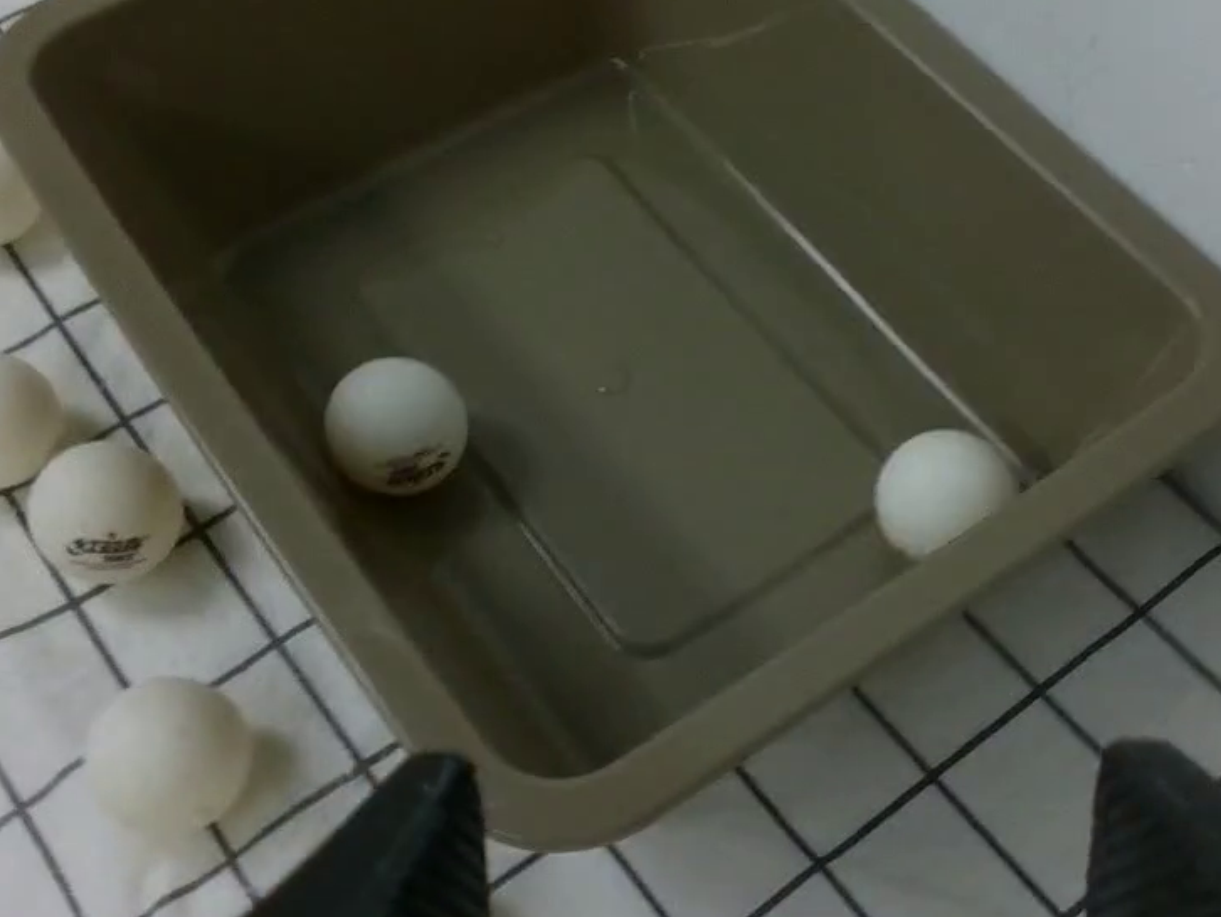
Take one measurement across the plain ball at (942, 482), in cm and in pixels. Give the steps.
Real size ≈ 3.9 cm
Edge pixels: (878, 525), (994, 448)
Size in the image = √((994 − 878)² + (525 − 448)²) = 139 px
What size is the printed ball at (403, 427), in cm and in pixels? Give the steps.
Real size ≈ 4.0 cm
Edge pixels: (323, 427), (468, 427)
Size in the image = 468 − 323 = 145 px
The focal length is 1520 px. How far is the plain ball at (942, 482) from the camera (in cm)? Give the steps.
Distance = focal length × real size ÷ size in the image = 1520 × 3.9 ÷ 139 = 42.6 cm
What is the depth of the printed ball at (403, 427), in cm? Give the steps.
Distance = focal length × real size ÷ size in the image = 1520 × 4.0 ÷ 145 = 41.9 cm
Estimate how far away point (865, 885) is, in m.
0.387
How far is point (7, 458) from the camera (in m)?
0.446
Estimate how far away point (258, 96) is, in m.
0.478
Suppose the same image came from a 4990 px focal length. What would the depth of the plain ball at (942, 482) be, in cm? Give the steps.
Distance = focal length × real size ÷ size in the image = 4990 × 3.9 ÷ 139 = 140.0 cm
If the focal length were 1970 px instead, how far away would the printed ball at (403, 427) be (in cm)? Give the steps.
Distance = focal length × real size ÷ size in the image = 1970 × 4.0 ÷ 145 = 54.3 cm
